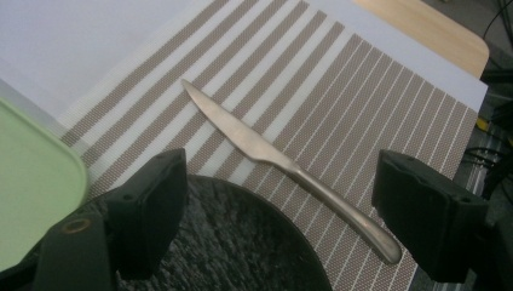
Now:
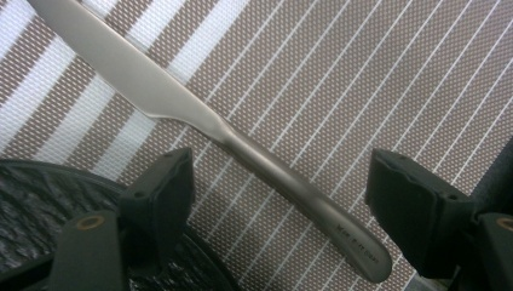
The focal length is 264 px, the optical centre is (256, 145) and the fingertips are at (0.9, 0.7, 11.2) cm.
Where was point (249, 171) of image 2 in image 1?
[308, 192]
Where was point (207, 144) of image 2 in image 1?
[283, 177]
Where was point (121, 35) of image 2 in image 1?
[238, 120]
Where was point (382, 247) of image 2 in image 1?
[395, 242]
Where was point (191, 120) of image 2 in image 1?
[275, 162]
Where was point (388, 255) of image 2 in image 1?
[400, 248]
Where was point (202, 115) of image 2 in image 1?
[281, 159]
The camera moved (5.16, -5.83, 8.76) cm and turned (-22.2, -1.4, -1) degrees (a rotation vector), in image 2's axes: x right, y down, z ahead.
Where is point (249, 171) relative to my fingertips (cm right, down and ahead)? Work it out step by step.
Same point in image 1: (308, 192)
Lens distortion: small
With the camera's turn undone = (308, 192) rotated by (22.2, 1.4, 1) degrees = (315, 89)
Shift in y = 89 − 171 = -82 px
Pixels from centre = 89 − 145 = -56 px
Depth = (focal length × move down − pixels from centre × move ahead) ÷ shift = (264 × (-5.83) − (-56) × 8.76) ÷ (-82) = (-1539.12 − (-490.56)) ÷ (-82) = -1048.56 ÷ (-82) = 12.8 cm
Right of the camera = (x − centre x) × depth ÷ focal length = (249 − 256) × 12.8 ÷ 264 = -0.3 cm
Down from the camera = (y − centre y) × depth ÷ focal length = (171 − 145) × 12.8 ÷ 264 = 1.3 cm
From the fingertips = (right, down, depth) − fingertips = (-0.3, 1.3, 12.8) − (0.9, 0.7, 11.2) = (-1.2, 0.6, 1.6) cm
Would closing now pinch that exact spot? maybe
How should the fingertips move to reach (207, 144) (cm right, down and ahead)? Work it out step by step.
Same point in image 1: (283, 177)
Lens distortion: small
With the camera's turn undone = (283, 177) rotated by (22.2, 1.4, 1) degrees = (291, 73)
Shift in x = 291 − 207 = 84 px
Pixels from centre = 291 − 256 = 35 px
Depth = (focal length × move right − pixels from centre × move ahead) ÷ shift = (264 × 5.16 − 35 × 8.76) ÷ 84 = (1362.24 − 306.6) ÷ 84 = 1055.64 ÷ 84 = 12.6 cm
Right of the camera = (x − centre x) × depth ÷ focal length = (207 − 256) × 12.6 ÷ 264 = -2.3 cm
Down from the camera = (y − centre y) × depth ÷ focal length = (144 − 145) × 12.6 ÷ 264 = 0.0 cm
From the fingertips = (right, down, depth) − fingertips = (-2.3, 0.0, 12.6) − (0.9, 0.7, 11.2) = (-3.2, -0.7, 1.4) cm
Would closing now pinch that exact spot? maybe
